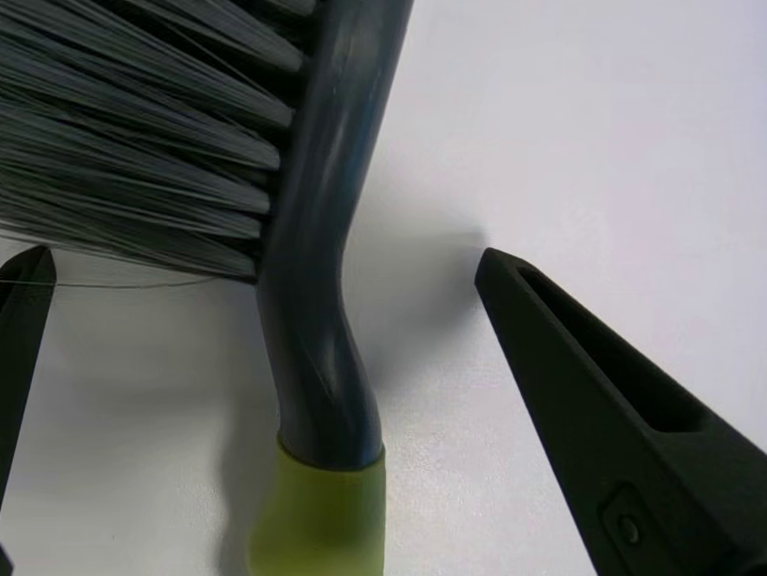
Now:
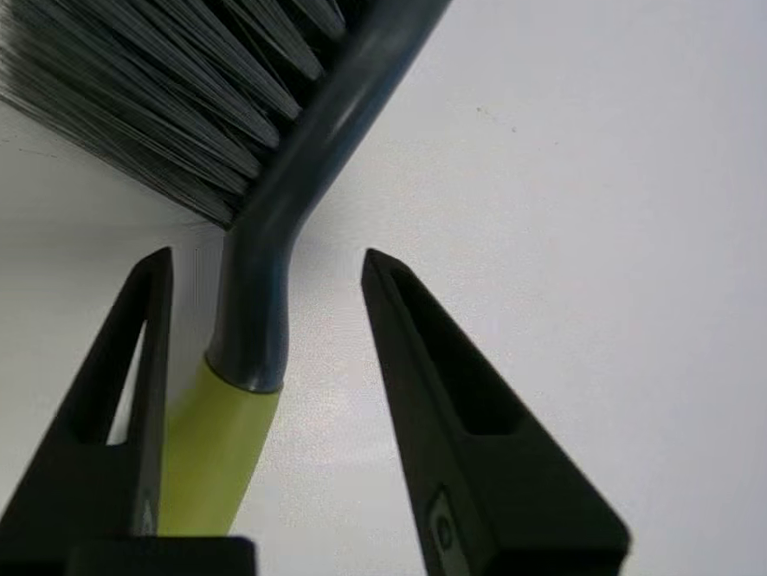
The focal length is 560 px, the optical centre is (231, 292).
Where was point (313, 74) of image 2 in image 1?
moved
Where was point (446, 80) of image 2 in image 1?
out of view
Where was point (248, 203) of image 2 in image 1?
moved
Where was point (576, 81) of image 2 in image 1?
out of view
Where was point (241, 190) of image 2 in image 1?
moved
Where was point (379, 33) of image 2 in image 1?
moved
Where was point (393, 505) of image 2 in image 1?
out of view
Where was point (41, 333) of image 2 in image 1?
out of view
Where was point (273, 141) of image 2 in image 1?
moved
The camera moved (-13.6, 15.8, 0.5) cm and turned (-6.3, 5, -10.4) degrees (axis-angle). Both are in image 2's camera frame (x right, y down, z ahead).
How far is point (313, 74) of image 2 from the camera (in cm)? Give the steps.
Same point in image 1: it moved, so can't triangulate
Depth ≈ 13.2 cm
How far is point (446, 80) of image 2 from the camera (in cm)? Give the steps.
Same point in image 1: out of view, so can't triangulate
Depth ≈ 14.7 cm
